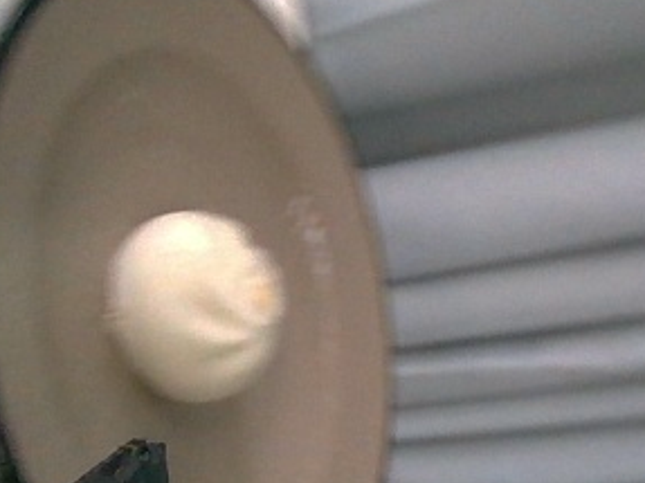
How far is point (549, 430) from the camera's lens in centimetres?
45.3

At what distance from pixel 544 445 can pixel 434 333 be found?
8.3 cm

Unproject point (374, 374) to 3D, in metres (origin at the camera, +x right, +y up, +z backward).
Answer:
(0.022, -0.056, -0.378)

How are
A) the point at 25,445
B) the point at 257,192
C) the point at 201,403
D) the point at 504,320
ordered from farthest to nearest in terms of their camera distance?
the point at 504,320 → the point at 257,192 → the point at 201,403 → the point at 25,445

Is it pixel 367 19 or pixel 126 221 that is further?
pixel 367 19

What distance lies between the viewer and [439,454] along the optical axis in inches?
19.08

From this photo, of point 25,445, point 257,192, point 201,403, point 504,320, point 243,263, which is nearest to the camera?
point 25,445

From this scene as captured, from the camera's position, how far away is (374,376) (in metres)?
0.377

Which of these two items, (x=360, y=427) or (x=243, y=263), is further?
(x=360, y=427)

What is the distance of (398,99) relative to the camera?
49.9 centimetres

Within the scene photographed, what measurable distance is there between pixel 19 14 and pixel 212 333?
0.097m

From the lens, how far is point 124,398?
26.2cm

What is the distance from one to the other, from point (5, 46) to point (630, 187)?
29.9 cm

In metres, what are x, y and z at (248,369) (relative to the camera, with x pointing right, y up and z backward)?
(-0.022, -0.039, -0.274)

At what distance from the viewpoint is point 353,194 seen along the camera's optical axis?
0.387 m

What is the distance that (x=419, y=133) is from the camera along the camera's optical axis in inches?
19.98

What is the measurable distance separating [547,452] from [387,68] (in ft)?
0.727

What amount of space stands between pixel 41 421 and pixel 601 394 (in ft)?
1.000

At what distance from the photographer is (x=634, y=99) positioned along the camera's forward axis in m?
0.446

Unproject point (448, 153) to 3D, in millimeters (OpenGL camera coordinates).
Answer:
(70, 48, -490)

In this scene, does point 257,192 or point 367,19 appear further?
point 367,19

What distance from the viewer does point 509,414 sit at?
463mm

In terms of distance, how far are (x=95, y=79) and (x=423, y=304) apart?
258 millimetres
